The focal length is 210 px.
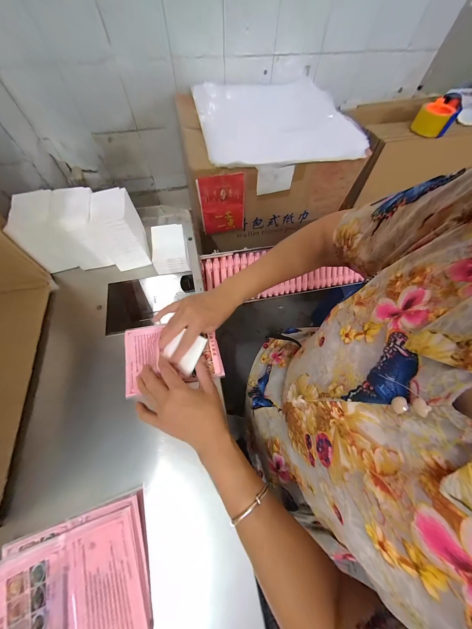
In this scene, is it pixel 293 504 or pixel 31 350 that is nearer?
pixel 293 504

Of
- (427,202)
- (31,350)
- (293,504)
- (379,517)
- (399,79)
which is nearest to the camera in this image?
(379,517)

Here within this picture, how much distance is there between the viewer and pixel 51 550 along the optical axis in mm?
257

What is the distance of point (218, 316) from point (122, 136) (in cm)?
78.1

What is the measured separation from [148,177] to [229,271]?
0.632 meters

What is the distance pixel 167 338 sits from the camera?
1.180 feet

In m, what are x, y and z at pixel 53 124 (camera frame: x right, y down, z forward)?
(-0.561, -0.584, 0.641)

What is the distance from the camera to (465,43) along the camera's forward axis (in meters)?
0.774

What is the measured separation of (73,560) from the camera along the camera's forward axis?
255 mm

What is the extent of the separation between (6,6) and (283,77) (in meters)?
0.692

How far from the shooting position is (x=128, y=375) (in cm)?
34.9

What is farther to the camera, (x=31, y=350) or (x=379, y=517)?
(x=31, y=350)

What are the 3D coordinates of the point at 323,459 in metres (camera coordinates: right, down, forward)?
(0.085, 0.141, 0.202)

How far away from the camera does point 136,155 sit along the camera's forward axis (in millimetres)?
761

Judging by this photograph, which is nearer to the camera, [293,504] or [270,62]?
[293,504]

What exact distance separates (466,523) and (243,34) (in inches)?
39.22

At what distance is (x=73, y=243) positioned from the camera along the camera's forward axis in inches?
15.54

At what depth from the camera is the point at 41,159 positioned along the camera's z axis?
0.679 m

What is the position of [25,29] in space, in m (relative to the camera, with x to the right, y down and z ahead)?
(-0.486, -0.659, 0.481)

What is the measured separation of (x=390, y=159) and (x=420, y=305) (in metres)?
0.837

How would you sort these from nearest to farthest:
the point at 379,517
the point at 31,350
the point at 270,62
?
the point at 379,517 < the point at 31,350 < the point at 270,62

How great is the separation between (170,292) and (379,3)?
983mm

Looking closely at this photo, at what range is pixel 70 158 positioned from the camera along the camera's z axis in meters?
0.719
